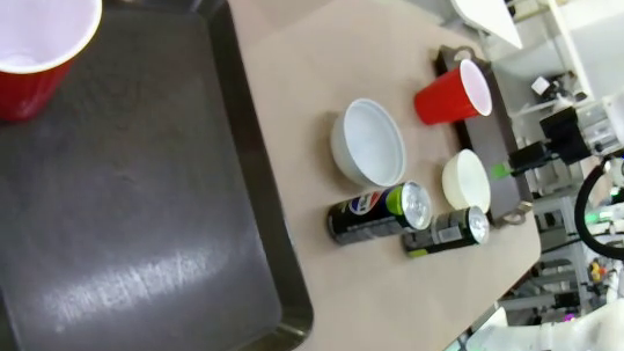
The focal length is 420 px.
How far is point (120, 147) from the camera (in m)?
0.322
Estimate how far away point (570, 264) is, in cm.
256.6
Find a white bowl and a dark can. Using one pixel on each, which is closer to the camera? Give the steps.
White bowl: pixel (368, 153), depth ~ 56.9 cm
Dark can: pixel (399, 209), depth ~ 43.7 cm
Compare the depths: 43.7 < 56.9
Closer to the camera: dark can
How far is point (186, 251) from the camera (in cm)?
36.5
